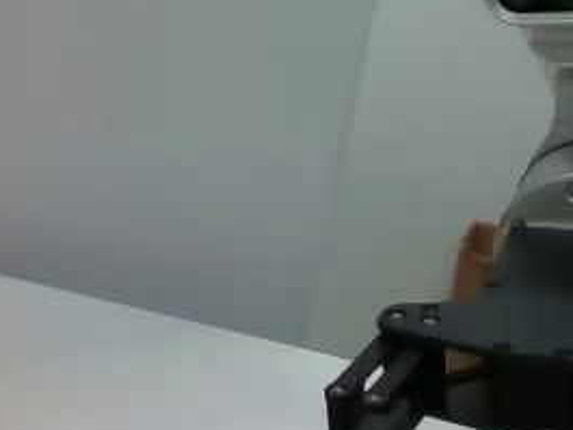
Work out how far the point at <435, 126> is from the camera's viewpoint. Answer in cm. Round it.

265 cm.

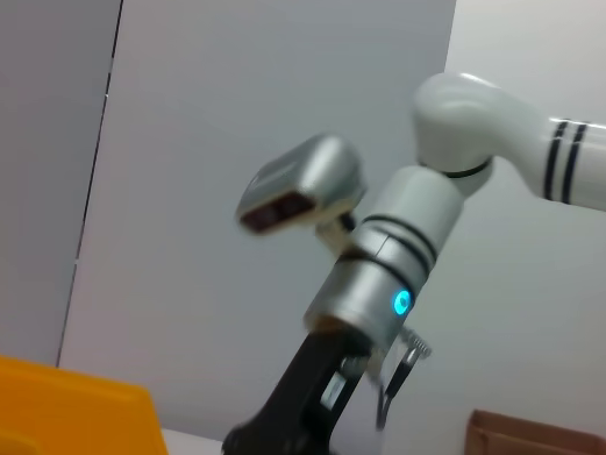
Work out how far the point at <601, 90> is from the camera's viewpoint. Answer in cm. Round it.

212 cm.

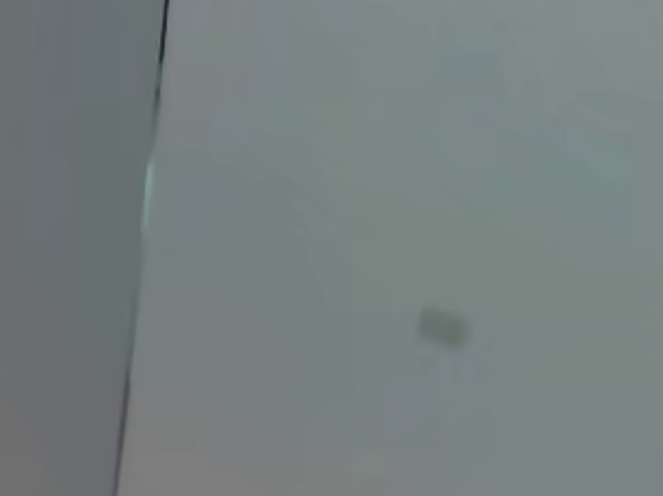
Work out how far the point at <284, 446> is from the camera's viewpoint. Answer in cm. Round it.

86 cm.

